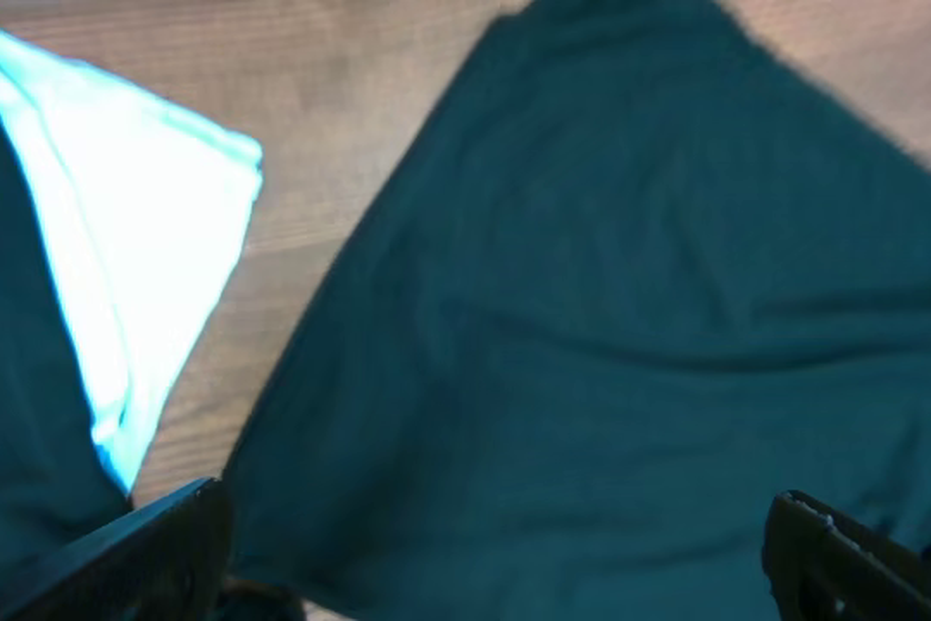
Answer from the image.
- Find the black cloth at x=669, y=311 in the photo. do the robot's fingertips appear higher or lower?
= lower
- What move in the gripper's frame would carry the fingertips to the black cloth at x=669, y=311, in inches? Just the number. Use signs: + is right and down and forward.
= (+4.4, +3.7, +10.6)
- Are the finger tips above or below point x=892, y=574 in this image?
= above
